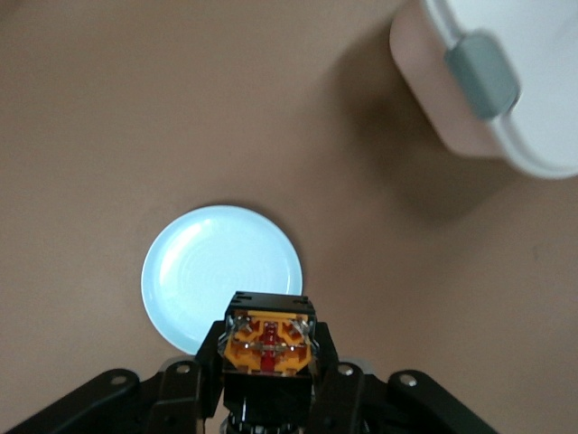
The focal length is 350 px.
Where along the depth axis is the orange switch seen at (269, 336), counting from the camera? 13.2 centimeters.
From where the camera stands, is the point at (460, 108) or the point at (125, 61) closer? The point at (460, 108).
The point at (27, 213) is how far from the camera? 39.2 centimeters.
